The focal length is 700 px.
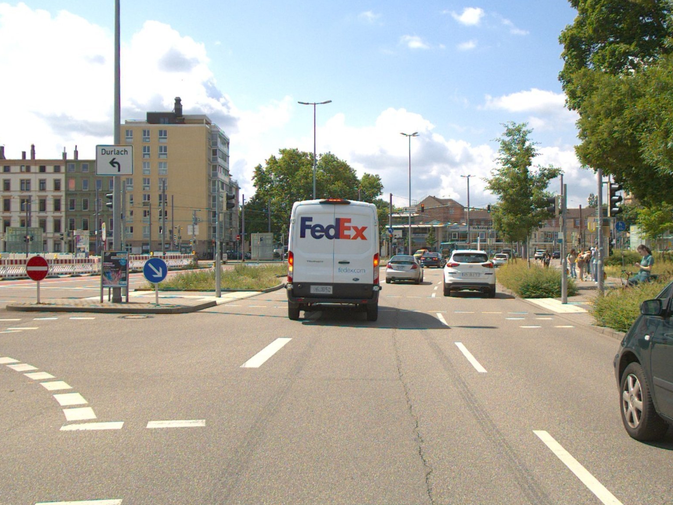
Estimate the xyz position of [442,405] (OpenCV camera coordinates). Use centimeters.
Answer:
(107, 148, 706)

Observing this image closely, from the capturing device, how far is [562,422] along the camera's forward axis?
253 inches

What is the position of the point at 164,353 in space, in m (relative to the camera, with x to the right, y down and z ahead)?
(-2.52, 1.41, 10.41)

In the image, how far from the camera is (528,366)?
9509mm

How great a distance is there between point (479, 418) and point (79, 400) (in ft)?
13.0

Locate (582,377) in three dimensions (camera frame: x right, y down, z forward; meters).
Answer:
(3.08, 1.49, 8.68)

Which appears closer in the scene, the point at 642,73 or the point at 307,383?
the point at 307,383

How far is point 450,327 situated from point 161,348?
20.7 ft

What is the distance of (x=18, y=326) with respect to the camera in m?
14.0

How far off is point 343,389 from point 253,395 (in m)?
1.01

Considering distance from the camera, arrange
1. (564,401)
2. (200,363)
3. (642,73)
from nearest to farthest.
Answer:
1. (564,401)
2. (200,363)
3. (642,73)

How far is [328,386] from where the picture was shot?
7988mm

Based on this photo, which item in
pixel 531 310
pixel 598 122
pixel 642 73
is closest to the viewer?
pixel 642 73

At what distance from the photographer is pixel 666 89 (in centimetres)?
1074

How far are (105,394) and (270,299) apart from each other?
47.9ft

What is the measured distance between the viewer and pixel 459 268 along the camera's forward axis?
960 inches

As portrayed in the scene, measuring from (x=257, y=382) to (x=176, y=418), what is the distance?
1985 millimetres

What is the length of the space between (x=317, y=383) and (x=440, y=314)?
960 centimetres

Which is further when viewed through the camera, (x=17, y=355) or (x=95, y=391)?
(x=17, y=355)

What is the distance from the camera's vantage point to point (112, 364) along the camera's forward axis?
30.5 feet

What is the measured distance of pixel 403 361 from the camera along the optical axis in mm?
9886

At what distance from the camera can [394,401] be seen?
7112mm

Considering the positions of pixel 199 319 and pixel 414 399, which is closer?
pixel 414 399
